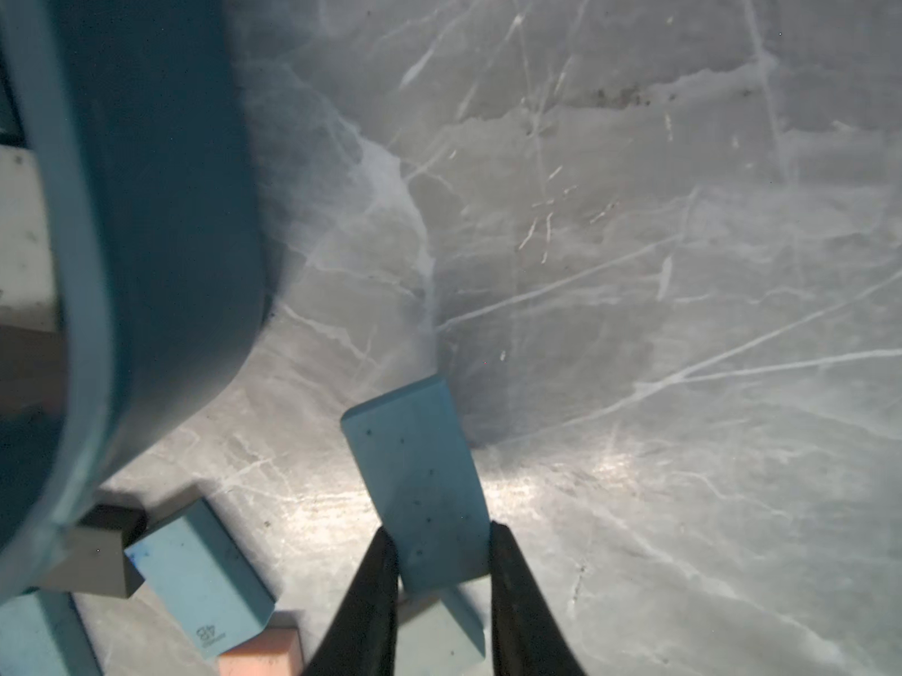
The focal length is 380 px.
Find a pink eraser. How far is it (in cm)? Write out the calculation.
Position in the image: (271, 656)
Opposite edges: (225, 652), (301, 652)
Size in the image = 301 − 225 = 76 px
Actual size ≈ 2.4 cm
Distance = focal length × actual size ÷ size in the image = 380 × 2.4 ÷ 76 = 12.0 cm
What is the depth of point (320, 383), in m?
0.12
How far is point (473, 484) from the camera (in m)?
0.09
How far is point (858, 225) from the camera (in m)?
0.10
